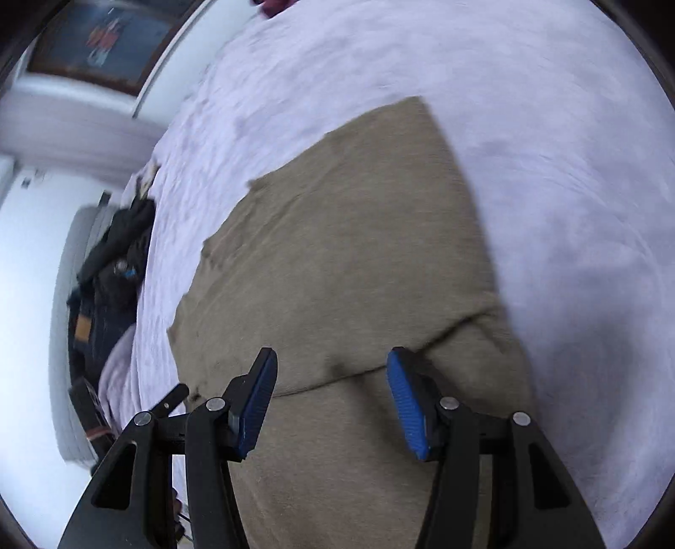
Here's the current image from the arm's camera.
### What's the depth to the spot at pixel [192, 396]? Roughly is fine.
around 30 cm

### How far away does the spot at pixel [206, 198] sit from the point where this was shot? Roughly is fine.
around 36 cm

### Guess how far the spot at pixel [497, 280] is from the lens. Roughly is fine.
around 10 cm

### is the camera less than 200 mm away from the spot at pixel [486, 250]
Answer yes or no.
yes

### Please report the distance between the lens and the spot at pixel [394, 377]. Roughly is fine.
around 10 cm

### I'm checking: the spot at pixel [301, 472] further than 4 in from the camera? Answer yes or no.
yes

